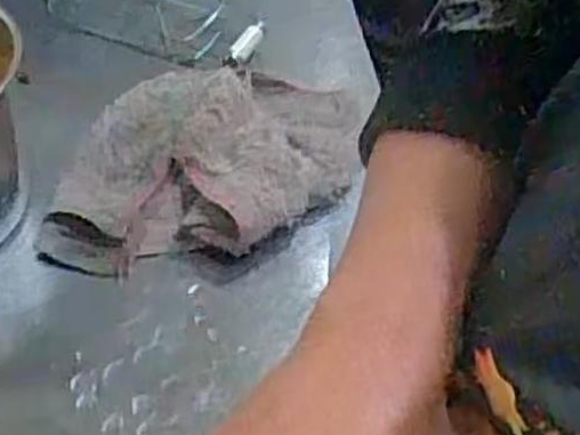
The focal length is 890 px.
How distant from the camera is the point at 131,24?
77.2 cm

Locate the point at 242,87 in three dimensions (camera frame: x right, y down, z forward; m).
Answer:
(-0.034, -0.092, 0.629)

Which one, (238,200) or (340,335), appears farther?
(238,200)

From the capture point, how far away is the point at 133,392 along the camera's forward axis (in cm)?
50.9

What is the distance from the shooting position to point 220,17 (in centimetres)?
77.3

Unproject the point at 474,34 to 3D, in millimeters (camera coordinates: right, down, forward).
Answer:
(72, -72, 354)

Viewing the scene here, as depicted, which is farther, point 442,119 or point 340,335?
point 442,119

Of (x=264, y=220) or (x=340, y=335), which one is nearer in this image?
(x=340, y=335)

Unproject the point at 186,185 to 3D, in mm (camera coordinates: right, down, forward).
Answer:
(-69, -22, 595)

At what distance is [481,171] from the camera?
0.324 metres

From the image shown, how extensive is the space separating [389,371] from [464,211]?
6.3 centimetres

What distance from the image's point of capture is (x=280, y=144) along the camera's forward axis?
1.986 feet

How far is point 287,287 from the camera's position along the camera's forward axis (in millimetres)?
576

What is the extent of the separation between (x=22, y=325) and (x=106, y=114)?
17.9cm

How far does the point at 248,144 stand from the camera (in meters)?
0.604

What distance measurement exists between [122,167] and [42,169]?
0.181 ft

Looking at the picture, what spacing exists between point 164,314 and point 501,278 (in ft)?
0.977

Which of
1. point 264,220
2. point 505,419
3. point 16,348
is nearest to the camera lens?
point 505,419

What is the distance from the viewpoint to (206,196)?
589 mm

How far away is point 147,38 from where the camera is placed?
768 millimetres

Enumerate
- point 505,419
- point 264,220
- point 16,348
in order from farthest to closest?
point 264,220
point 16,348
point 505,419

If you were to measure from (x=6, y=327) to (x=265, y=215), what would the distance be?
7.00 inches
